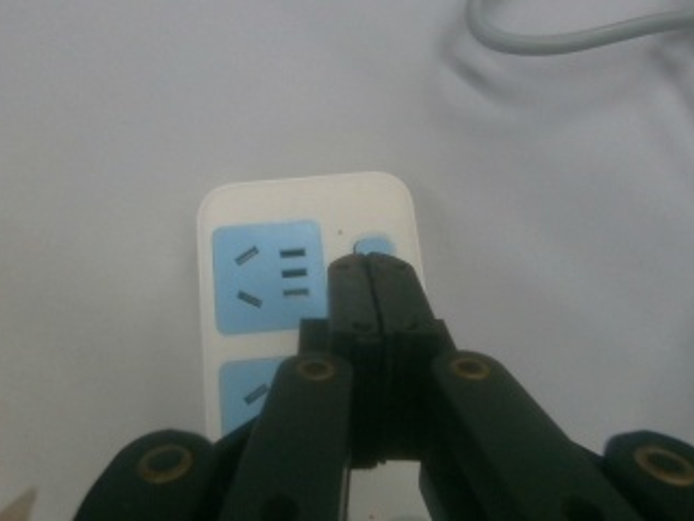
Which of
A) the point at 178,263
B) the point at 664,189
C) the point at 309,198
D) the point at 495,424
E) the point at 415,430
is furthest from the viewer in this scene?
the point at 664,189

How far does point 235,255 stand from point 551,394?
4.97 inches

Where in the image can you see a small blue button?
[378,244]

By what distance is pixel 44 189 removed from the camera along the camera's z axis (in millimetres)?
176

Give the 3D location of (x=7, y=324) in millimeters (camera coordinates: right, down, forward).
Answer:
(-124, 23, 165)

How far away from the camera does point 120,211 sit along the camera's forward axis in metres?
0.178

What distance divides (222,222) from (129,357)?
6.3 cm

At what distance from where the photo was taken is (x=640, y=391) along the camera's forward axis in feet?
0.596

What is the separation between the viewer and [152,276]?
173 millimetres

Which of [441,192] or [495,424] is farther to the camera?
[441,192]

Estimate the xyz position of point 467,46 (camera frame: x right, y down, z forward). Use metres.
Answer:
(0.052, -0.093, 0.206)

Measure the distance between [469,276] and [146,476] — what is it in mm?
150

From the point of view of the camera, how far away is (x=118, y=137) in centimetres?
18.4

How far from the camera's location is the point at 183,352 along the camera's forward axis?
16.9 centimetres

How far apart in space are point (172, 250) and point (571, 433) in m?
0.163

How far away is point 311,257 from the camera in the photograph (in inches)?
5.90

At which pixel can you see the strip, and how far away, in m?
(298,211), 0.153 m

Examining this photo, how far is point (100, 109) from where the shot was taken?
0.185 metres

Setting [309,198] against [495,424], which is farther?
[309,198]
